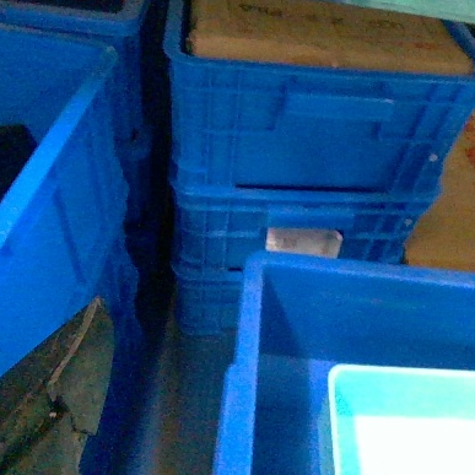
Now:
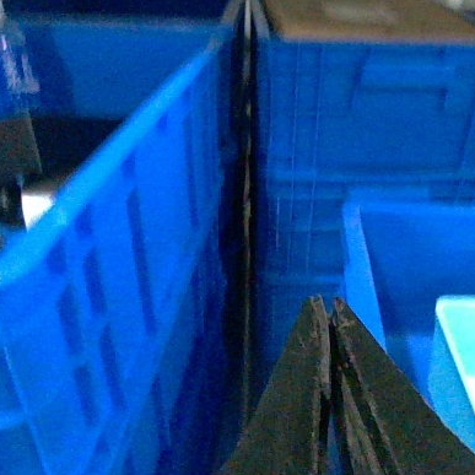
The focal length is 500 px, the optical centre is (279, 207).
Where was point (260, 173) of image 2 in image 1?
[171, 182]
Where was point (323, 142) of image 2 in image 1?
[241, 161]
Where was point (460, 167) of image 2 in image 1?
[389, 189]
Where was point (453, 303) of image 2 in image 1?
[345, 370]
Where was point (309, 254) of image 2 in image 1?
[225, 256]
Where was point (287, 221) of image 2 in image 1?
[201, 229]
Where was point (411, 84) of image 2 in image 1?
[342, 116]
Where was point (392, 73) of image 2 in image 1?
[320, 104]
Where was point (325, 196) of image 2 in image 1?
[242, 211]
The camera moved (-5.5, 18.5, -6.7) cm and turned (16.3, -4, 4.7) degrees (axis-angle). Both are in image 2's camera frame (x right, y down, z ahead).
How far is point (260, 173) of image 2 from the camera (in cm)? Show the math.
Match in image 1: (171, 182)
Lens distortion: small
Without the rotation = (171, 182) rotated by (-16.3, 4, -4.7) degrees = (209, 334)
Shift in y = 334 − 173 = 161 px
Pixels from centre = 334 − 207 = 127 px
Depth = (focal length × move down − pixels from centre × move ahead) / shift = (500 × 18.5 − 127 × (-6.7)) / 161 = (9250 − (-850.9)) / 161 = 10100.9 / 161 = 62.7 cm
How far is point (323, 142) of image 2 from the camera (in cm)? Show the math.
Match in image 1: (241, 161)
Lens distortion: small
Without the rotation = (241, 161) rotated by (-16.3, 4, -4.7) degrees = (278, 306)
Shift in y = 306 − 142 = 164 px
Pixels from centre = 306 − 207 = 99 px
Depth = (focal length × move down − pixels from centre × move ahead) / shift = (500 × 18.5 − 99 × (-6.7)) / 164 = (9250 − (-663.3)) / 164 = 9913.3 / 164 = 60.4 cm
